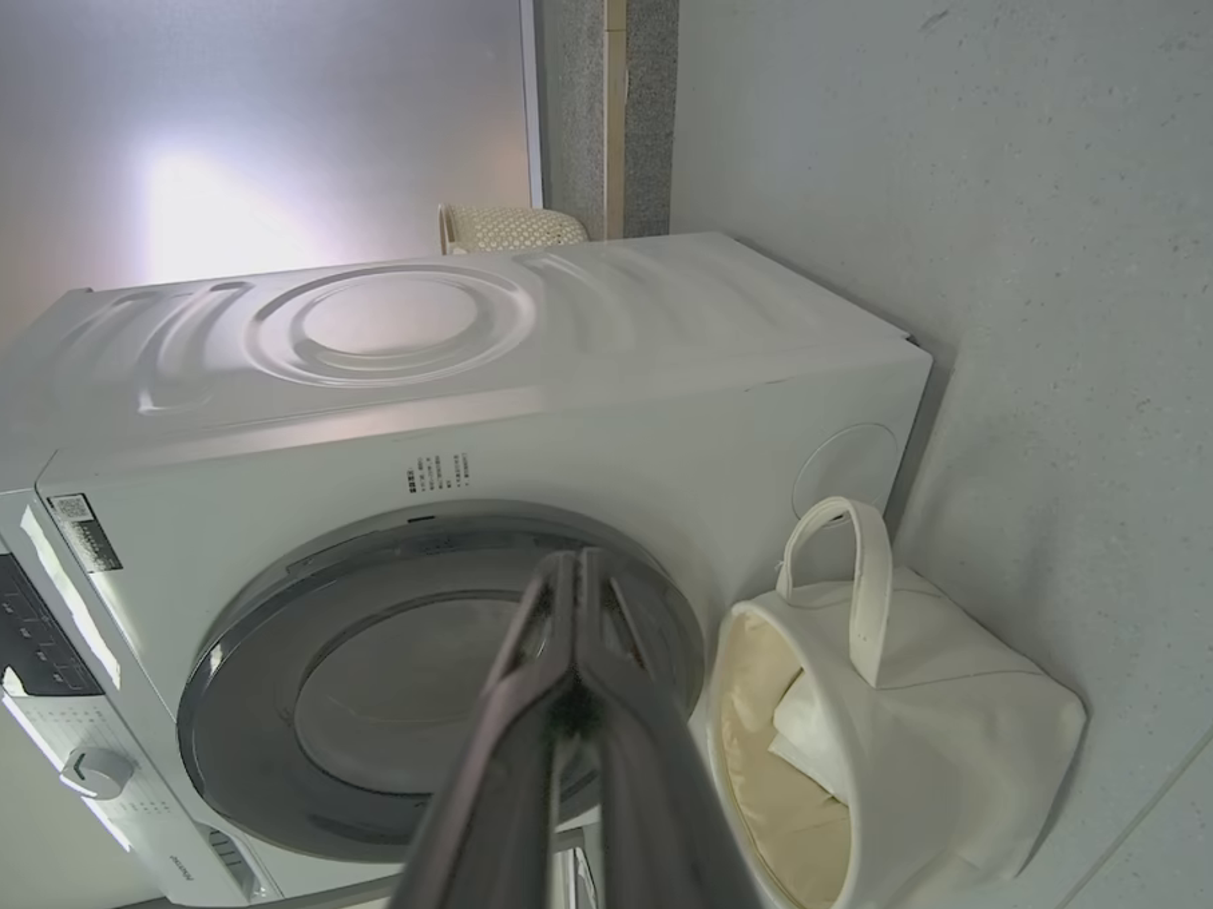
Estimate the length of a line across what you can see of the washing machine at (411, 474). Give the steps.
Actual size ≈ 90.1 cm
Edge pixels: (47, 756), (721, 236)
Apparent size = √((721 - 47)² + (756 - 236)²) = 851 px
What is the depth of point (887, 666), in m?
0.505
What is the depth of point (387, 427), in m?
0.473
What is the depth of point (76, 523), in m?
0.438
